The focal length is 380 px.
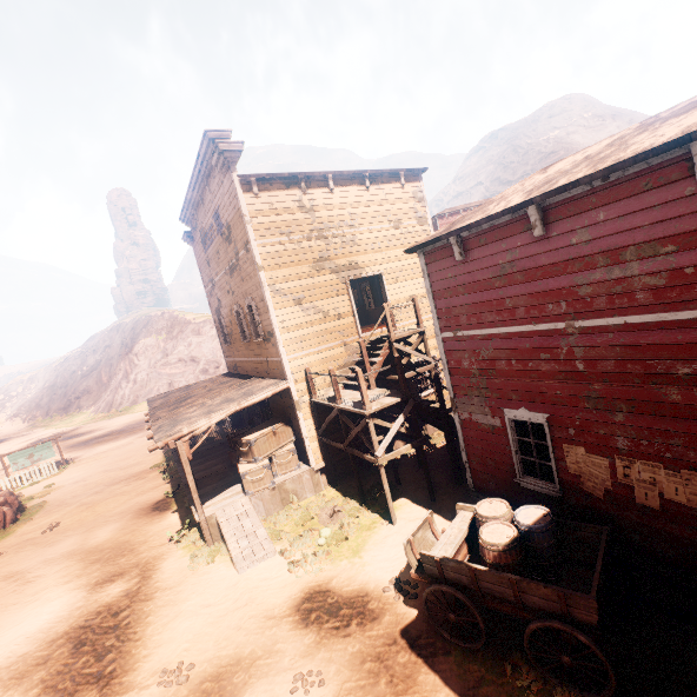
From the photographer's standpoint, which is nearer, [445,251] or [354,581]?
[445,251]

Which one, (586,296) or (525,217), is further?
(525,217)

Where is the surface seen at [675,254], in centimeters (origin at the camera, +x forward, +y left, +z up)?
(479, -422, 121)

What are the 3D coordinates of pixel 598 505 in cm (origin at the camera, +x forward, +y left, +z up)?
(657, -444, -279)

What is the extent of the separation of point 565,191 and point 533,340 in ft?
8.40

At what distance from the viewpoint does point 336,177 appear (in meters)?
14.2

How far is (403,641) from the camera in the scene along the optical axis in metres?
6.89

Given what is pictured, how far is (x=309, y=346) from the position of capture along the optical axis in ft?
44.4

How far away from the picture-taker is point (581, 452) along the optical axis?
21.6 feet

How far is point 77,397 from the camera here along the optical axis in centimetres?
6122

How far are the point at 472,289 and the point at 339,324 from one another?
7025 millimetres

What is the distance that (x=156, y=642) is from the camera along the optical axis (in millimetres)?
8429

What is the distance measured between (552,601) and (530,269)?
5.17 m

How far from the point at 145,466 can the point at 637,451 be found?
23.9 metres

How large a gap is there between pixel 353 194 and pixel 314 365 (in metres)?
6.76

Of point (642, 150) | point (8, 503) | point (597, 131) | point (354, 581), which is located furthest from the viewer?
point (597, 131)

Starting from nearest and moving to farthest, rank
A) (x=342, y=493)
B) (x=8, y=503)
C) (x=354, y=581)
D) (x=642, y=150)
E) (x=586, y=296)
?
(x=642, y=150) → (x=586, y=296) → (x=354, y=581) → (x=342, y=493) → (x=8, y=503)

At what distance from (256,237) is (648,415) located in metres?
11.5

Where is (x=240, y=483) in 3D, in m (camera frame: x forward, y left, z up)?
(13.66, 3.89, -4.87)

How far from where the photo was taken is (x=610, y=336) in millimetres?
5700

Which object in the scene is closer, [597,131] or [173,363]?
[173,363]

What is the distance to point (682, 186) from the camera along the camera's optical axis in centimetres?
456

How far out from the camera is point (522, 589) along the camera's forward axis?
219 inches
